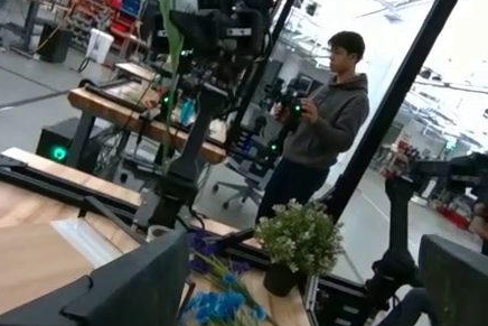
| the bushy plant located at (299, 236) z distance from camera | 30 in |
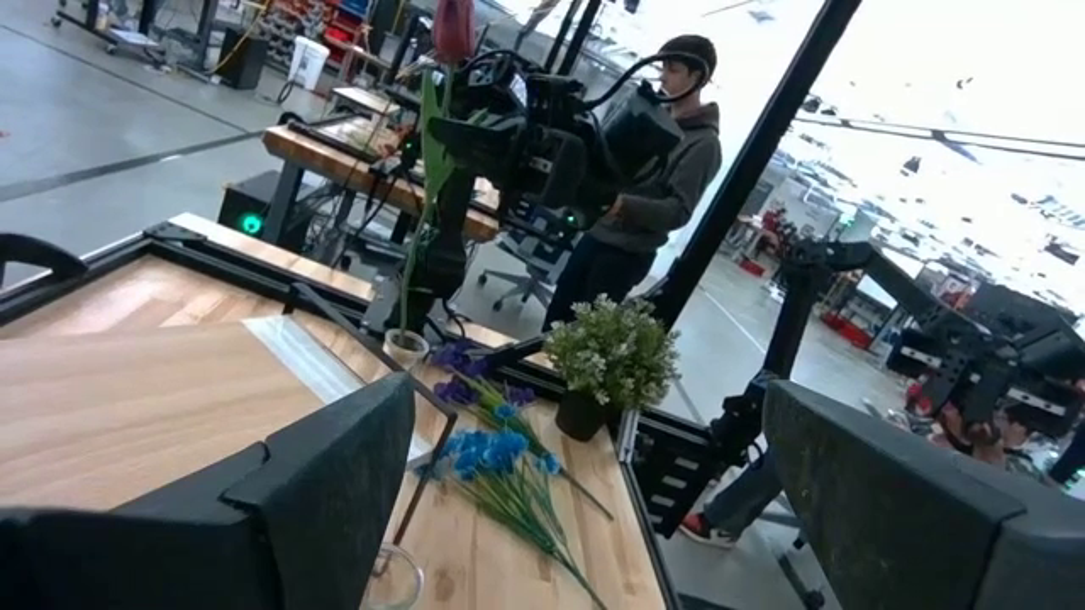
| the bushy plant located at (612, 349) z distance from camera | 29 in |
